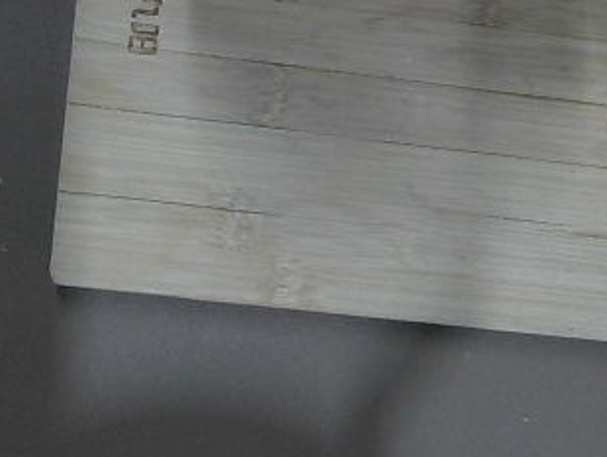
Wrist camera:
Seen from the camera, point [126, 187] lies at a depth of 12.5 in.
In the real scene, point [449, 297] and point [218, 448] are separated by 4.2 in, point to point.
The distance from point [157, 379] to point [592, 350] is 6.6 in.
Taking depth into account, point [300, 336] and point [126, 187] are 3.5 in apart.
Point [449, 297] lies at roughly 13.1 in from the camera.
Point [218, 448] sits 13.9 in from the camera.
